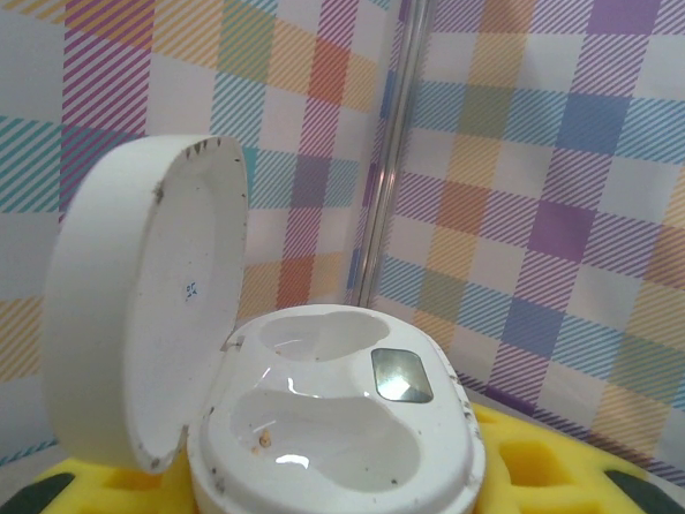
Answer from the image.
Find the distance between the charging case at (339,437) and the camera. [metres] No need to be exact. ~0.06 meters
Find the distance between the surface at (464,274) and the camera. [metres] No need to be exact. ~0.86 meters
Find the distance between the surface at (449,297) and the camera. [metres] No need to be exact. ~0.88 meters
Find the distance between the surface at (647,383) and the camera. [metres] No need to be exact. ~0.71 meters
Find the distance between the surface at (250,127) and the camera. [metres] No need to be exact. ~0.62 meters
